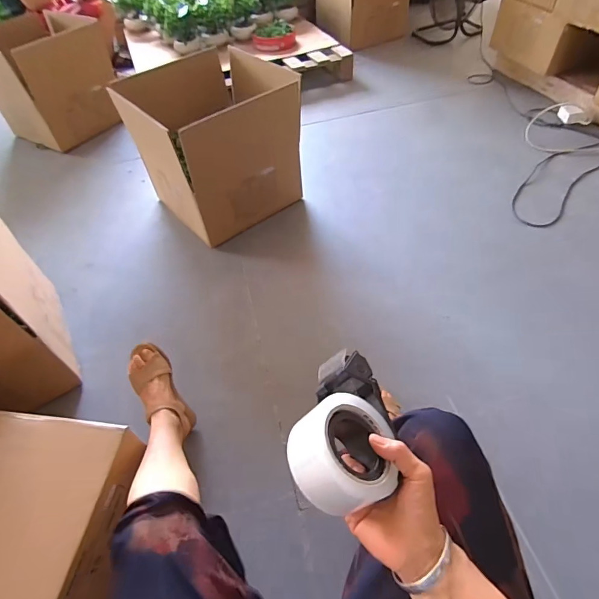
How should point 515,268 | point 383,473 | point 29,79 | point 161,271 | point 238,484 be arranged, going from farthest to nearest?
point 29,79, point 161,271, point 515,268, point 238,484, point 383,473

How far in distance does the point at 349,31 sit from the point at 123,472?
2369mm

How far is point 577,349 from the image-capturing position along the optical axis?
3.133 feet

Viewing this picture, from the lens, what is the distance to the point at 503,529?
39.4 cm

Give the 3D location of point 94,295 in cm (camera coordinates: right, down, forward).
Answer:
(-63.7, -1.2, 120.6)

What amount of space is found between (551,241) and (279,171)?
904 mm

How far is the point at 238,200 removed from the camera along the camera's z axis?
4.190ft

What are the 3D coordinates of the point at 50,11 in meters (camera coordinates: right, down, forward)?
(-1.182, -1.368, 1.842)

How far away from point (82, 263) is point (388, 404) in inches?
41.06

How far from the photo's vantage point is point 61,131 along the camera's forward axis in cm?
178.6

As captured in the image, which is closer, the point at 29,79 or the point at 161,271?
the point at 161,271

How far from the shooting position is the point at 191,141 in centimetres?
105.1

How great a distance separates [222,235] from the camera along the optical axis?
132.3cm

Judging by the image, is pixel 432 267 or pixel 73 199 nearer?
pixel 432 267

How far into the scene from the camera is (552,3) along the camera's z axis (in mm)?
1534

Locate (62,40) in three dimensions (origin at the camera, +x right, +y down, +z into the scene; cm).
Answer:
(-99.6, -109.0, 163.1)

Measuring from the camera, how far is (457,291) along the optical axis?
43.95 inches

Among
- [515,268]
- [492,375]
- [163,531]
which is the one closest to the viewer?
[163,531]

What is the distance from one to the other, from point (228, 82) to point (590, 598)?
5.862 ft

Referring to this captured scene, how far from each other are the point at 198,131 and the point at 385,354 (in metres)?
0.81

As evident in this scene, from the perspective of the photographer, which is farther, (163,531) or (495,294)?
(495,294)

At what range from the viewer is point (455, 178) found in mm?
1468

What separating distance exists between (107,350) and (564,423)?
1.20m
